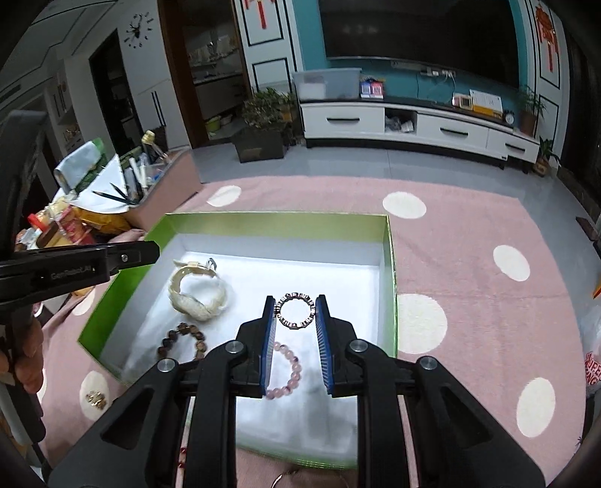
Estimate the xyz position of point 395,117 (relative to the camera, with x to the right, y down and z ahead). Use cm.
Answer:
(72.4, -93.2, 140.8)

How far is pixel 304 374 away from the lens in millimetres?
178

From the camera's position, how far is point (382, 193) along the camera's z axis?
36.3 centimetres

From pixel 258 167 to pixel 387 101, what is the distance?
104.7 cm

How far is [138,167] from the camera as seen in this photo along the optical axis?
1.181 feet

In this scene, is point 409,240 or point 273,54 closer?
point 409,240

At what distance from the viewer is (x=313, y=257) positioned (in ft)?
0.874

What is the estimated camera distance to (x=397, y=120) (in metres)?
1.406

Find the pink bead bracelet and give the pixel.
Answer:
(288, 369)

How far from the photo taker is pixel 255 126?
1698mm

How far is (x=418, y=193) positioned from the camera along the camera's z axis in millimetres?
352

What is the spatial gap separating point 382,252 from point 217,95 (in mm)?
3371

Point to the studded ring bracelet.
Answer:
[294,310]

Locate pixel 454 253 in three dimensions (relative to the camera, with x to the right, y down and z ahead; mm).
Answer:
(203, 12, 250)

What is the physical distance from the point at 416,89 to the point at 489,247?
1795 millimetres

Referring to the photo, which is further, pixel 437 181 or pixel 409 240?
pixel 437 181

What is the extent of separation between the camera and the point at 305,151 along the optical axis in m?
1.696

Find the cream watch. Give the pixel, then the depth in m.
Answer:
[197,291], 0.263 m

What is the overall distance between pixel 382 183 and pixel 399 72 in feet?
5.484

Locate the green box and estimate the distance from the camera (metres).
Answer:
(390, 270), 0.168 metres

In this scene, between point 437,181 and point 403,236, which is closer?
point 403,236
